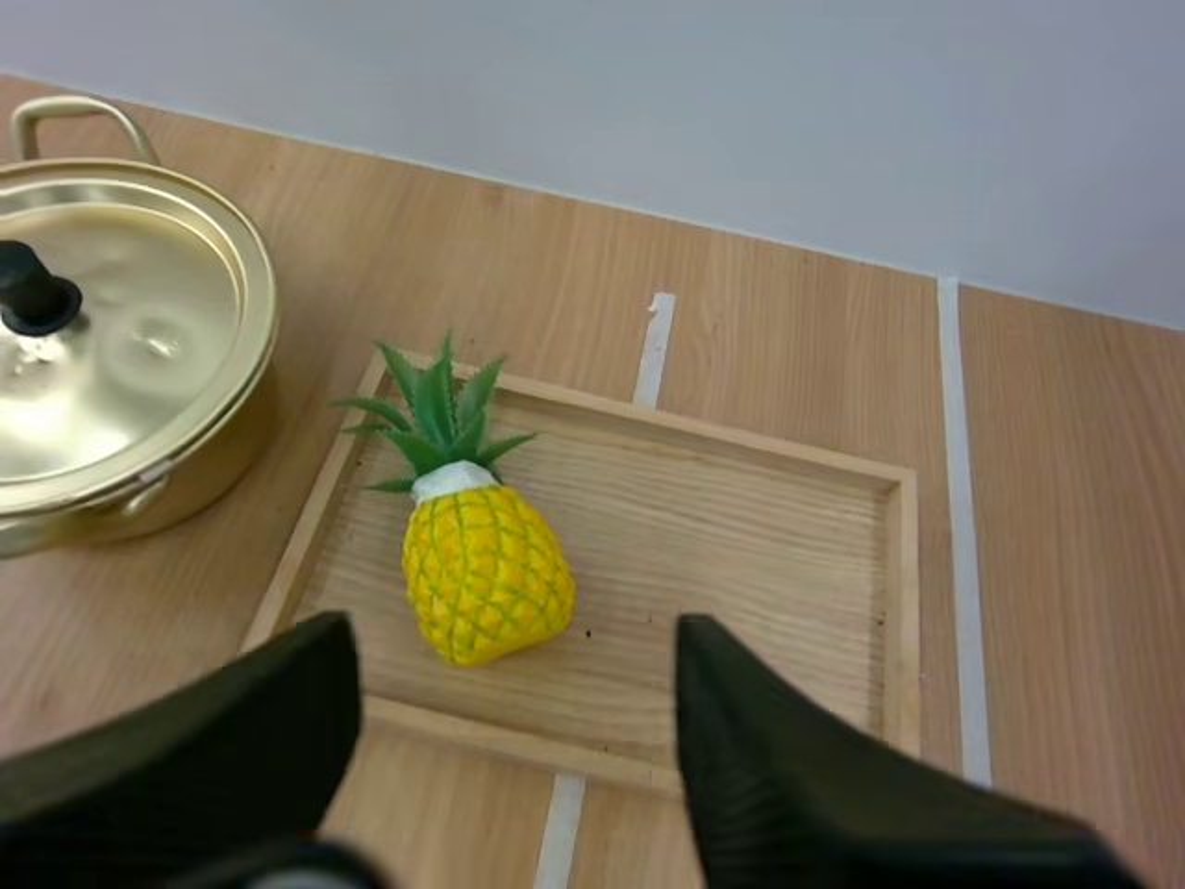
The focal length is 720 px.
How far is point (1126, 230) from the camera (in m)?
0.378
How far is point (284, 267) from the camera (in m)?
0.387
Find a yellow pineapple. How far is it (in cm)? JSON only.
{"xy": [474, 547], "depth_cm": 25.4}
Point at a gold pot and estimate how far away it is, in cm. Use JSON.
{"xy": [115, 352], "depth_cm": 26.9}
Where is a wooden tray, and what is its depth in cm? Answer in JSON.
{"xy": [780, 554], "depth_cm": 32.6}
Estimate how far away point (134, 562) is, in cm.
30.5
